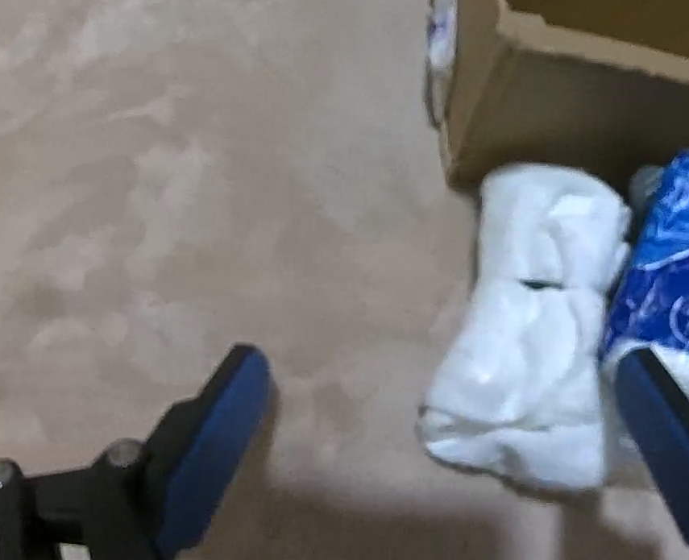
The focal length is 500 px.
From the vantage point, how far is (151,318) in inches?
5.84

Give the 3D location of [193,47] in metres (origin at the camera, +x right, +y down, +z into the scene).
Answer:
(-0.075, -0.105, 0.206)

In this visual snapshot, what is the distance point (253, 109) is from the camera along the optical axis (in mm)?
184

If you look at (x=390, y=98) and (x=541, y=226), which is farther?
(x=390, y=98)

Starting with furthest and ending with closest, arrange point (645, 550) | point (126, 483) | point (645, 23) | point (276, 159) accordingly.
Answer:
point (645, 23) > point (276, 159) > point (645, 550) > point (126, 483)

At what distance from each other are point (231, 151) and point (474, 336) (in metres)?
0.11

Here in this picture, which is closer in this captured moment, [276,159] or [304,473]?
[304,473]

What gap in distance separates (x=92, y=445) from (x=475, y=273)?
13.4 centimetres

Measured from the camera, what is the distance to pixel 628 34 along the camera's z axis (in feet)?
0.69

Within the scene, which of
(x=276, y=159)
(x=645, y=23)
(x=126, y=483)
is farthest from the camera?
(x=645, y=23)

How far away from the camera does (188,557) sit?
12.1 centimetres

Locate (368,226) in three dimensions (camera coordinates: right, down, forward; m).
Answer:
(0.008, -0.017, 0.162)

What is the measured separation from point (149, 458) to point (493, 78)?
0.408ft

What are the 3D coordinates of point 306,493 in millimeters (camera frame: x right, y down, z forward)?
(-13, 59, 130)

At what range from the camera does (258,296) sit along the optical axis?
0.496ft

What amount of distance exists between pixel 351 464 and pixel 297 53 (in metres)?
0.17

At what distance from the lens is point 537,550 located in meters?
0.12

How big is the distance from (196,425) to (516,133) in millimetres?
120

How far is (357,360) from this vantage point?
14.4 centimetres

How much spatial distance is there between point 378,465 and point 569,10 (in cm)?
22.7

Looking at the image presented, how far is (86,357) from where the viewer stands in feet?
0.47

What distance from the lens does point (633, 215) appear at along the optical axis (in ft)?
0.44
